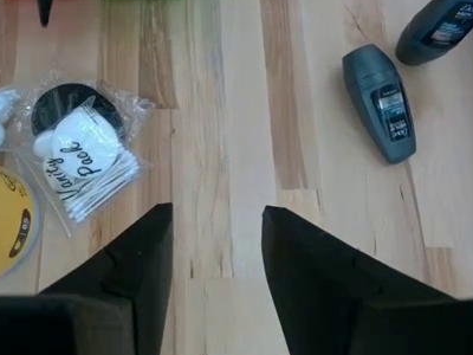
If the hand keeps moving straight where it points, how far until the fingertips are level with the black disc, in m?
Around 0.279 m

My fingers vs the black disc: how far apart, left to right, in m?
0.134 m to the left

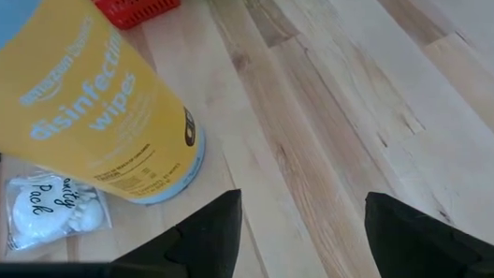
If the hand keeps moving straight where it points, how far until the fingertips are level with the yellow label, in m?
Around 0.071 m

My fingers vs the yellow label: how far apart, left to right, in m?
0.121 m to the left

